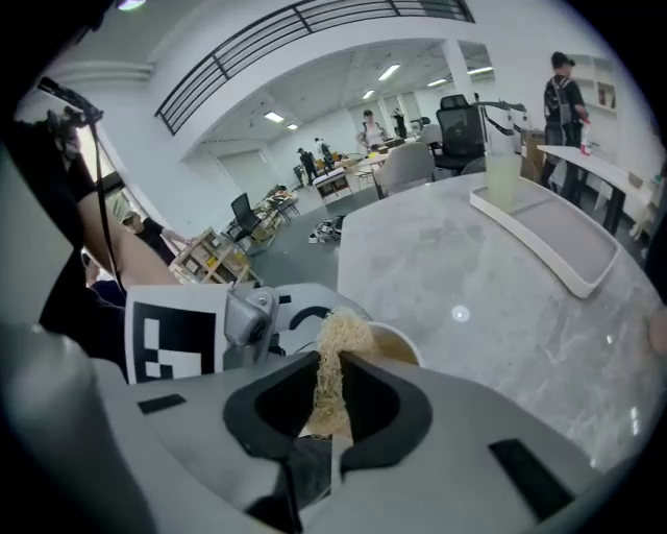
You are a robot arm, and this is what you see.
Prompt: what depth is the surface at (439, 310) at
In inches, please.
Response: 7.4 inches

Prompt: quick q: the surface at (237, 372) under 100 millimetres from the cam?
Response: yes

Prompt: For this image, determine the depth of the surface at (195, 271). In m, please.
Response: 1.167 metres

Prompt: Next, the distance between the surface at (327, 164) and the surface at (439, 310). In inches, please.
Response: 193.6 inches

